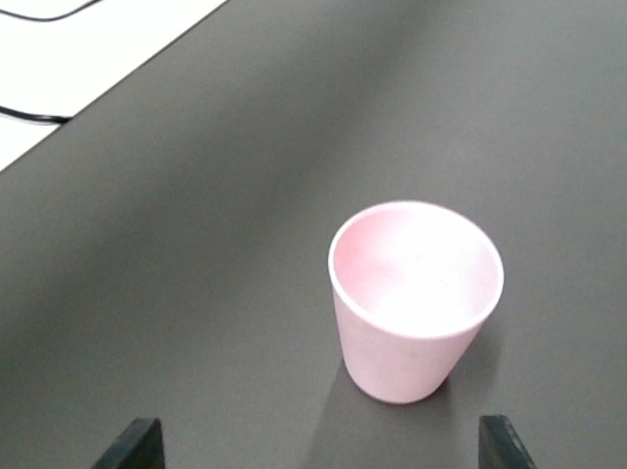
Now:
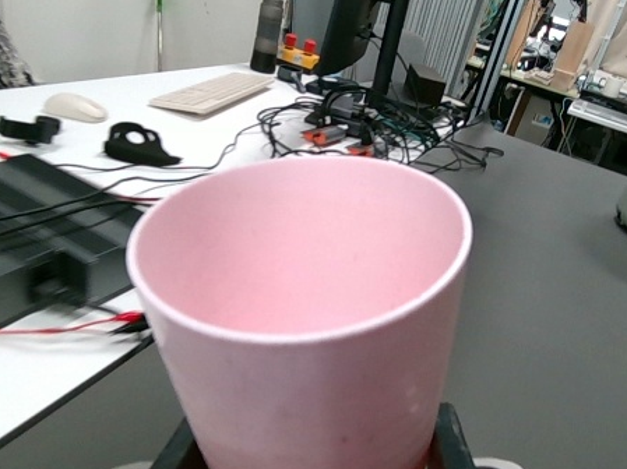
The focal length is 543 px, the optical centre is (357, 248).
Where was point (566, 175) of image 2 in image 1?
out of view
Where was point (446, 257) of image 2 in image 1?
moved
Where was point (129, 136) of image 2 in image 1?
out of view
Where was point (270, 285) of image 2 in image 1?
out of view
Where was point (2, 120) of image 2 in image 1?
out of view
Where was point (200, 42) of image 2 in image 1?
out of view
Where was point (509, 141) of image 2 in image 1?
out of view
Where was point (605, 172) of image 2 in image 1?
out of view
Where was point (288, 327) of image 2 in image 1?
out of view
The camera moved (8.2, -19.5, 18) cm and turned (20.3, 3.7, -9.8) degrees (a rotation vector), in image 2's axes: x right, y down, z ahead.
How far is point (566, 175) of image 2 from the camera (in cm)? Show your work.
Match in image 1: out of view, so can't triangulate
Depth by eye ≈ 141.6 cm
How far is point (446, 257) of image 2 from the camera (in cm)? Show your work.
Match in image 1: it moved, so can't triangulate
Depth by eye ≈ 12.4 cm
